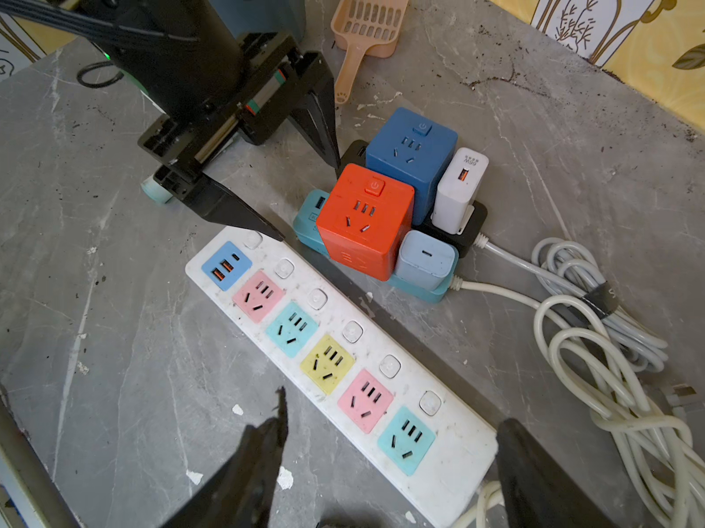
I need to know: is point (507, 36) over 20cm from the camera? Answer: Yep
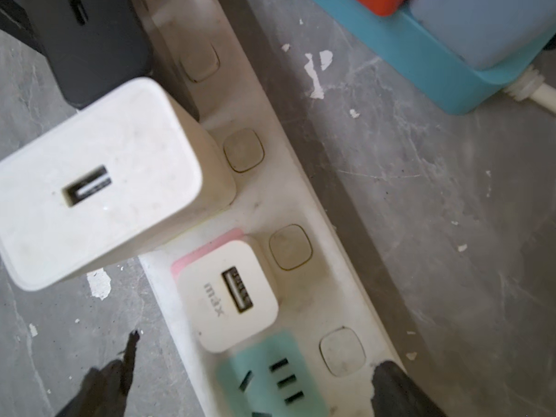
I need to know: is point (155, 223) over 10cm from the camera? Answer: Nope
